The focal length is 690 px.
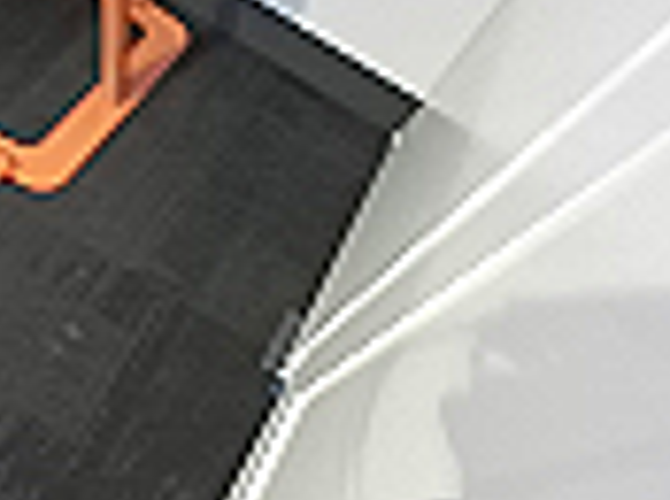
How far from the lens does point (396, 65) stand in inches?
46.08

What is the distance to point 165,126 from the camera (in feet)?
3.487

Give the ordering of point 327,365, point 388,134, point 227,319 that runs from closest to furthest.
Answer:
point 327,365 < point 227,319 < point 388,134

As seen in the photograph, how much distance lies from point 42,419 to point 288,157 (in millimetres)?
553

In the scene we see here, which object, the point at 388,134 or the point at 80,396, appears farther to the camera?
the point at 388,134

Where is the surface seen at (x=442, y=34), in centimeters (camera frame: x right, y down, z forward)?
(16.3, -32.8, 107.9)

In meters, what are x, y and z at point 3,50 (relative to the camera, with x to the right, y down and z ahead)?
(-0.489, -0.296, 1.001)

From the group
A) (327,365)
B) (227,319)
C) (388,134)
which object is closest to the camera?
(327,365)

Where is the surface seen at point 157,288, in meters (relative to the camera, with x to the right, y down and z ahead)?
(-0.249, 0.054, 0.954)

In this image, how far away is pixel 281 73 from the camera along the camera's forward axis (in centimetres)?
119.0

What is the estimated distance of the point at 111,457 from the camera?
84.0 centimetres

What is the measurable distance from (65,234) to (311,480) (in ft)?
1.743

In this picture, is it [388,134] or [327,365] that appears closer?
[327,365]

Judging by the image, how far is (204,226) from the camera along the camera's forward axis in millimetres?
1020

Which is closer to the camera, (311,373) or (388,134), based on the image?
(311,373)

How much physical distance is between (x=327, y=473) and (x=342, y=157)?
0.694m

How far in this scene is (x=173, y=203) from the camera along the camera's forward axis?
1015 mm

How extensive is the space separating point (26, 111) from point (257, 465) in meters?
0.601

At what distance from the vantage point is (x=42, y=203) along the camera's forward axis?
93.4 centimetres

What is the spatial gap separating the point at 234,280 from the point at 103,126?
303mm

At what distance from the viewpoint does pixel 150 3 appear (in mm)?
1143

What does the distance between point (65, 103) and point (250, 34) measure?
13.50 inches

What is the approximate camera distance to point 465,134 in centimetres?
78.5
